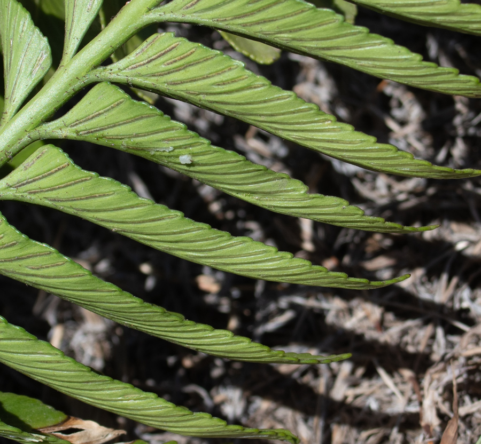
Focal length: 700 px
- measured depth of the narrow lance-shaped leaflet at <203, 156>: 14.0 cm
